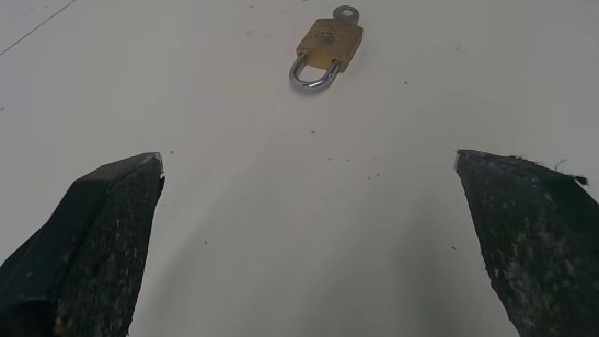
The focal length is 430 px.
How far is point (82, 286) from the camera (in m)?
0.063
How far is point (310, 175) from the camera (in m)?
0.159
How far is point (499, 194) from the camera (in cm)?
8.4
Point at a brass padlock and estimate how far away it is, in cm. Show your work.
Position in the image: (332, 41)
Edges: (305, 36), (349, 61)
Size in the image = √((349 - 305)² + (61 - 36)²) = 51 px
Physical size ≈ 2.3 cm
Depth = focal length · physical size / size in the image = 430 · 2.3 / 51 = 19.4 cm
